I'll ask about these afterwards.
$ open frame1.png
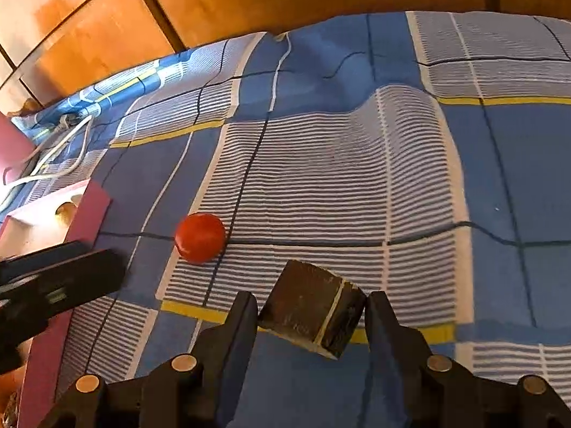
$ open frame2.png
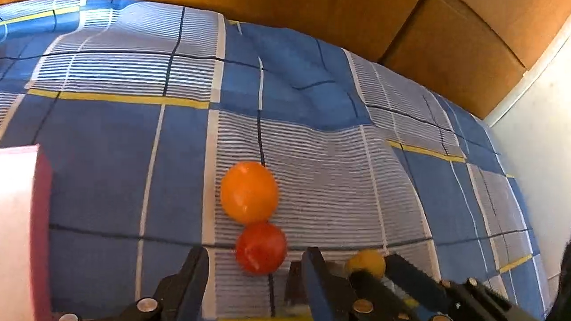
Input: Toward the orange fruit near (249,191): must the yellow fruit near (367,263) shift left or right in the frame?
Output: left
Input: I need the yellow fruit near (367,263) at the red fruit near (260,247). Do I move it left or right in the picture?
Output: left
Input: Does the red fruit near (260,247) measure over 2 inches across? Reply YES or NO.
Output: NO
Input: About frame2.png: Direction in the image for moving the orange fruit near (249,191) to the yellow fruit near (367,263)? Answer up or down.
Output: down
